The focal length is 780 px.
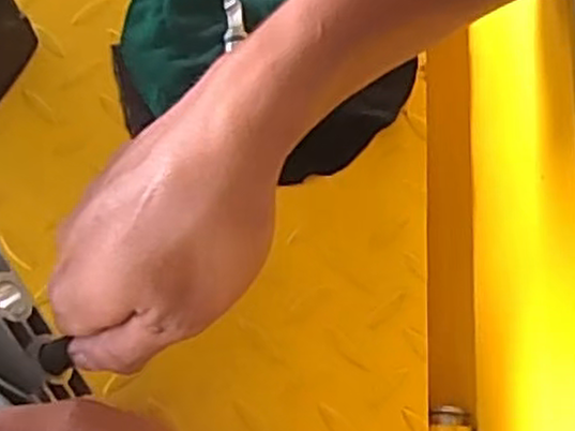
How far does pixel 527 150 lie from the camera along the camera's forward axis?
15.47 inches

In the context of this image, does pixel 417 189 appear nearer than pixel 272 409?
No

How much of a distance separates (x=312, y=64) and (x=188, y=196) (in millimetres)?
66

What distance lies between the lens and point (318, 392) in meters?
0.39

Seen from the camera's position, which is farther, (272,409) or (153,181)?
(272,409)

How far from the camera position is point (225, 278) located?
11.68 inches

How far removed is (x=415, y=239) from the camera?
416 mm

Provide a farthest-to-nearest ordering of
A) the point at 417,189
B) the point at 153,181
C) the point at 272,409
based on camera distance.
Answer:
the point at 417,189, the point at 272,409, the point at 153,181

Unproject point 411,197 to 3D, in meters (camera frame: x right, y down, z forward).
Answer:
(0.068, -0.009, 0.424)

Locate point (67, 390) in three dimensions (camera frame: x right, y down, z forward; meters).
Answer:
(-0.101, 0.080, 0.354)

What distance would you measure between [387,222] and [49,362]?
0.611 ft

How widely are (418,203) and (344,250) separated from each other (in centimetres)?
4.9

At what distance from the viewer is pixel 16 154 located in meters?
0.43

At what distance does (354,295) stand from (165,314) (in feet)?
0.44

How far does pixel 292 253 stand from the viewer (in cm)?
40.9

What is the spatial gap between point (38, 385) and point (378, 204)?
0.20m

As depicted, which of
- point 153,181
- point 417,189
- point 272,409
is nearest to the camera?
point 153,181

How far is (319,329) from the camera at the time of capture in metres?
0.40

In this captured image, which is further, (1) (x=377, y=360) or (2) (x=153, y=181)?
(1) (x=377, y=360)

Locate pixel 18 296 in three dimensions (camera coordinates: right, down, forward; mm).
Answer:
(-122, 37, 354)

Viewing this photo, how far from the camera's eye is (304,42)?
0.29 metres

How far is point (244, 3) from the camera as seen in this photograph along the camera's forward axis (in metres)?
0.45

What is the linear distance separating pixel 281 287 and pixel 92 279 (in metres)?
0.13
